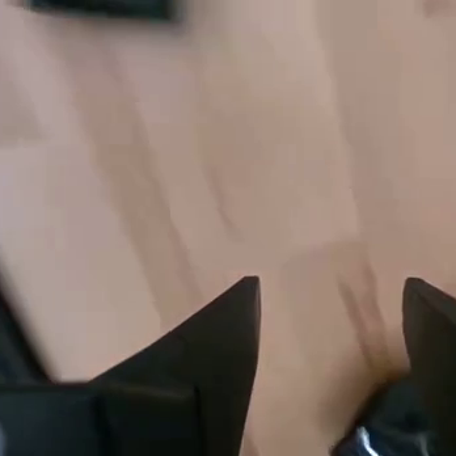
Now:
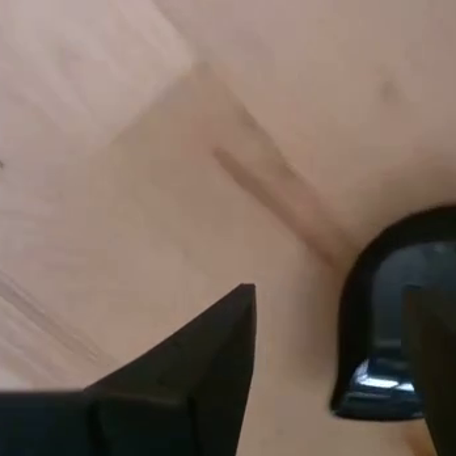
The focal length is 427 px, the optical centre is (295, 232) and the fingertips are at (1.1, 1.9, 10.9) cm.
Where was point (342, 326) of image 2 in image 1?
[360, 409]
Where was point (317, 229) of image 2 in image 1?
[372, 342]
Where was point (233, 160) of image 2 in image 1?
[349, 291]
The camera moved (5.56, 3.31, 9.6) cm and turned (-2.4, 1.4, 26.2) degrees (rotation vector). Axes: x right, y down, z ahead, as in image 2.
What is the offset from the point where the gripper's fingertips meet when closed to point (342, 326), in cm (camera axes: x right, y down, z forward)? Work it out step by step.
In image 1: (360, 409)
Lens distortion: small
Without the rotation = (360, 409) rotated by (2.4, -1.4, -26.2) degrees = (415, 345)
Parallax in x = 415 − 342 = 73 px
Pixels from centre = 415 − 295 = 120 px
Depth = (focal length × move right − pixels from centre × move ahead) / parallax = (427 × 5.56 − 120 × 9.6) / 73 = (2374.12 − 1152) / 73 = 1222.12 / 73 = 16.7 cm
Right of the camera = (x − centre x) × depth / focal length = (342 − 295) × 16.7 / 427 = 1.8 cm
Down from the camera = (y − centre y) × depth / focal length = (326 − 232) × 16.7 / 427 = 3.7 cm
From the fingertips = (right, down, depth) − fingertips = (1.8, 3.7, 16.7) − (1.1, 1.9, 10.9) = (0.7, 1.8, 5.8) cm
Would the fingertips close on that exact spot? no
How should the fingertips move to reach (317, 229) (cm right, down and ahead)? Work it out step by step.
In image 1: (372, 342)
Lens distortion: small
Without the rotation = (372, 342) rotated by (2.4, -1.4, -26.2) degrees = (397, 281)
Parallax in x = 397 − 317 = 80 px
Pixels from centre = 397 − 295 = 102 px
Depth = (focal length × move right − pixels from centre × move ahead) / parallax = (427 × 5.56 − 102 × 9.6) / 80 = (2374.12 − 979.2) / 80 = 1394.92 / 80 = 17.4 cm
Right of the camera = (x − centre x) × depth / focal length = (317 − 295) × 17.4 / 427 = 0.9 cm
Down from the camera = (y − centre y) × depth / focal length = (229 − 232) × 17.4 / 427 = -0.1 cm
From the fingertips = (right, down, depth) − fingertips = (0.9, -0.1, 17.4) − (1.1, 1.9, 10.9) = (-0.2, -2.0, 6.5) cm
Would the fingertips close on that exact spot? no
